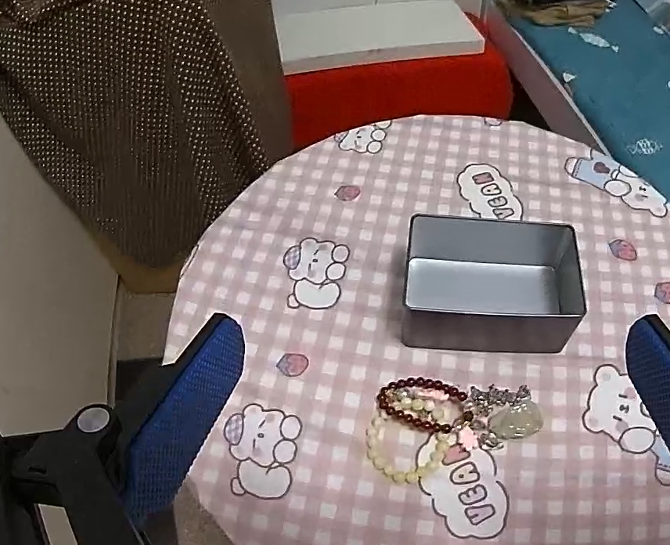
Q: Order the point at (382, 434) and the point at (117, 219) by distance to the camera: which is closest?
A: The point at (382, 434) is closest.
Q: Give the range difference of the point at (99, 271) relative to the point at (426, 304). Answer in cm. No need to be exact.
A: by 72cm
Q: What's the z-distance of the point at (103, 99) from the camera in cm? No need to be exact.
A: About 76cm from the camera.
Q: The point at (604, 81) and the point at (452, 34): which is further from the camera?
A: Probably the point at (452, 34).
